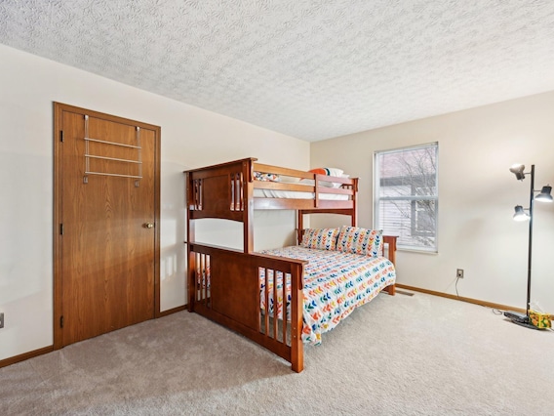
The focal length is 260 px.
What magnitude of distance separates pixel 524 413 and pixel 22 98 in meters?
4.02

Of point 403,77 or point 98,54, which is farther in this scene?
point 403,77

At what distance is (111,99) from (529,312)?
4.62 m

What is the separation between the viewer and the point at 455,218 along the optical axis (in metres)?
3.32

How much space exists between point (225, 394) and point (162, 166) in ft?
7.28

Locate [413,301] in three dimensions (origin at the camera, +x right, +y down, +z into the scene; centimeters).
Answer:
(169, 116, 327)

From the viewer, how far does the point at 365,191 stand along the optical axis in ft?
13.5

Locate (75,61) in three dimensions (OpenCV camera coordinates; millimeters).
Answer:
(-1679, -1222, 2165)

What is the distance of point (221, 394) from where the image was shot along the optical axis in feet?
5.50

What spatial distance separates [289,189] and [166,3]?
174 centimetres

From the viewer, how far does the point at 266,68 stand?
230 cm

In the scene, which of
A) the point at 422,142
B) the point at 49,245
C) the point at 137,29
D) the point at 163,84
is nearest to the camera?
the point at 137,29

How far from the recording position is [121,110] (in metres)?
2.56

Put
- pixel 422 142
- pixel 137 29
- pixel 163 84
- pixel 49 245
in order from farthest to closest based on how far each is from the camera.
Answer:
pixel 422 142, pixel 163 84, pixel 49 245, pixel 137 29

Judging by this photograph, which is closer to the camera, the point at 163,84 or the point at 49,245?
the point at 49,245

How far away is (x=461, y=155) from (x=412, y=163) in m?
0.60

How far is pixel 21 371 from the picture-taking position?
1888 millimetres

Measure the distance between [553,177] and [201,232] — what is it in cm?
389

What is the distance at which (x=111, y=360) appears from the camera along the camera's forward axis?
6.67 ft

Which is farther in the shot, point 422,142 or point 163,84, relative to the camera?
point 422,142

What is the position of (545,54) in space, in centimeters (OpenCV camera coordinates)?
(211, -121, 208)

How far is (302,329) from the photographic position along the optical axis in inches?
76.2

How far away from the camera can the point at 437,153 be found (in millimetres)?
3512
